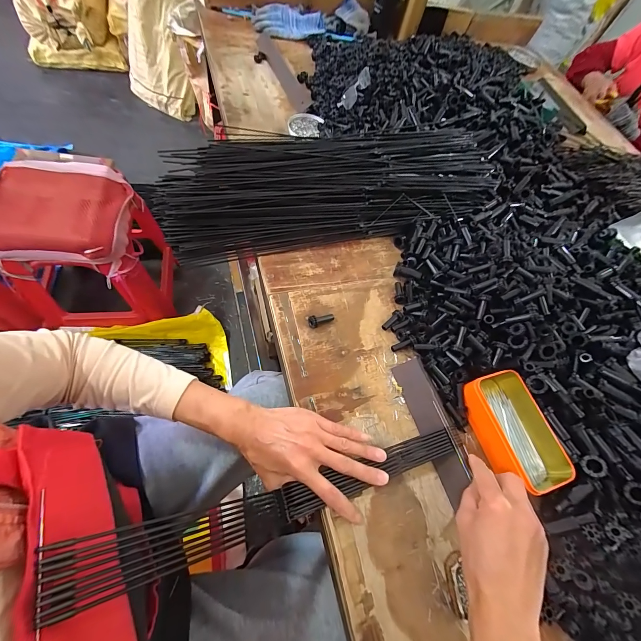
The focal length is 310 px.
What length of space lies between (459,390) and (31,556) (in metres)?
0.444

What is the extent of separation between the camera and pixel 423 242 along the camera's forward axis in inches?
20.26

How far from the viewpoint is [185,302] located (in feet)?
4.026

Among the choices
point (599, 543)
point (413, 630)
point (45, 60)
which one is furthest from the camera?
point (45, 60)

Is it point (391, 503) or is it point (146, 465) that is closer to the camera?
point (391, 503)

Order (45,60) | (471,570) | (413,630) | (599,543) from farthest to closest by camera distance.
(45,60) → (599,543) → (413,630) → (471,570)

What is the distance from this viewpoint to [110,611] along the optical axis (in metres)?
0.216

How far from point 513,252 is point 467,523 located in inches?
15.22

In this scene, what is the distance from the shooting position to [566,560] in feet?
1.111

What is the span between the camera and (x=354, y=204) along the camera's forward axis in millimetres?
517

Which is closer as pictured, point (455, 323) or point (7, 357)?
point (7, 357)

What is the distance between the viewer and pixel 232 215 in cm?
47.5

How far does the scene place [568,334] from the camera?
0.446m

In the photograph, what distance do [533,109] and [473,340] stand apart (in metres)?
0.735

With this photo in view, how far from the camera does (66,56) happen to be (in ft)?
5.109

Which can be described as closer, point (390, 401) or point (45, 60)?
point (390, 401)

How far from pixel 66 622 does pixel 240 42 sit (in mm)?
1047

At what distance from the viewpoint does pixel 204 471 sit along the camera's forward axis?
42.5 centimetres

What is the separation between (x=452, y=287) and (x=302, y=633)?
48.3 centimetres

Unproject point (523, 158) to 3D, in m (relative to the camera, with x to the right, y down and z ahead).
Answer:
(0.443, -0.353, 0.669)

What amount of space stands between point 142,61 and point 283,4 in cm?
109.0

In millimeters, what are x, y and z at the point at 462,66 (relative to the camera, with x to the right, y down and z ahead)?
(378, -673, 814)

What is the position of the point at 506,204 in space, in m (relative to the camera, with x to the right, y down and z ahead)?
(0.370, -0.231, 0.609)
